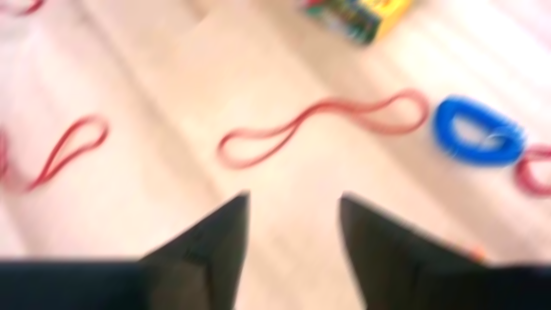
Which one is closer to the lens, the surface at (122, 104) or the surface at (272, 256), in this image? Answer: surface at (272, 256)
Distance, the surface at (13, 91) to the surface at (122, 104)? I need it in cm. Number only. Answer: 10.2
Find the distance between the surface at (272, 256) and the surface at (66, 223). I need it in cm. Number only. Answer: 15.7
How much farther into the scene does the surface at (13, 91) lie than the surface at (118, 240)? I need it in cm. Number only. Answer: 3.7
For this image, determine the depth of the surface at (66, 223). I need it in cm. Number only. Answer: 20.7
